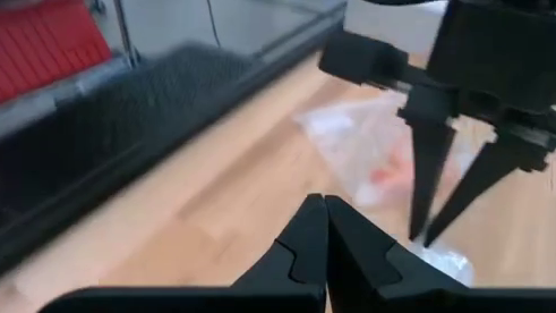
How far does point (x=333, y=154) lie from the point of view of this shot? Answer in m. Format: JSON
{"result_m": 0.367}
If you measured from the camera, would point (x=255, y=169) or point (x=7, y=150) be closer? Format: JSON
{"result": "point (x=255, y=169)"}
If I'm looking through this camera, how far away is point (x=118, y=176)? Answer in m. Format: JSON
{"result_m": 0.308}
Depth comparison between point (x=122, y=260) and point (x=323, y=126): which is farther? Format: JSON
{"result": "point (x=323, y=126)"}
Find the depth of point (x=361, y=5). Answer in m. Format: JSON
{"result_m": 0.549}
